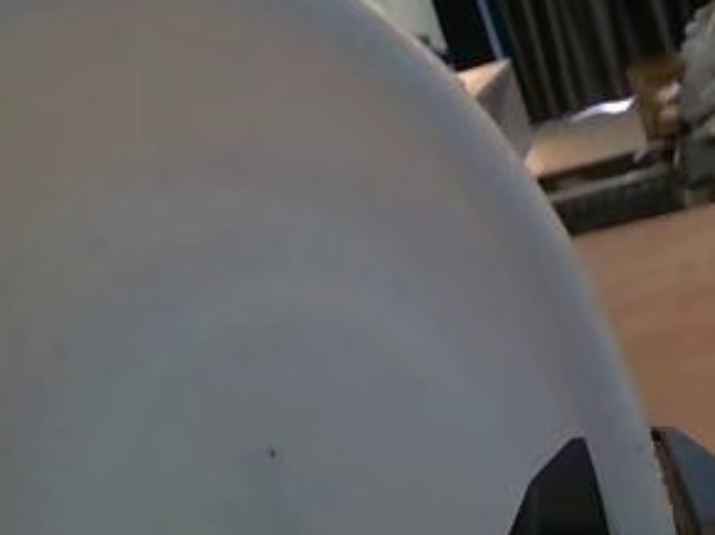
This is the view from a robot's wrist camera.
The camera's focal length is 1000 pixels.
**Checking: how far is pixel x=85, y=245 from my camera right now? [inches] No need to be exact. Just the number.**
6

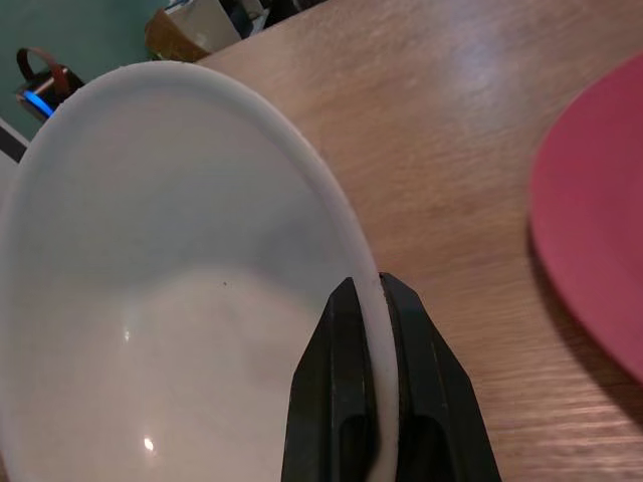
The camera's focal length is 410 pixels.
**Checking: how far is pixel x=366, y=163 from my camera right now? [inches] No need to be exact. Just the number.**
9

